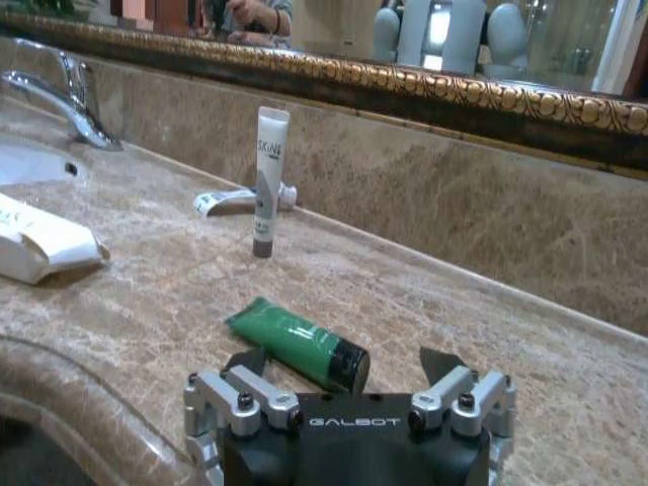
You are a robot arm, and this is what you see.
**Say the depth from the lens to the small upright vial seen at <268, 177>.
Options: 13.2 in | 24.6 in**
13.2 in

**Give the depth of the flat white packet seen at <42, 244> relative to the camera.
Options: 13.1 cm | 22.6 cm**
22.6 cm

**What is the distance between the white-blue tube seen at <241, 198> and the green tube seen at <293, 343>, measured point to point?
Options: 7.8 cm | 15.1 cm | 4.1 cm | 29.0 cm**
29.0 cm

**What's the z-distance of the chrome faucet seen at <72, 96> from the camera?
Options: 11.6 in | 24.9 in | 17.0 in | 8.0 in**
24.9 in

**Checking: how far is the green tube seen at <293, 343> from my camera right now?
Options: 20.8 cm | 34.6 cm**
20.8 cm

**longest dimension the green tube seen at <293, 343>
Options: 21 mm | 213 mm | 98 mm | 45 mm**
98 mm

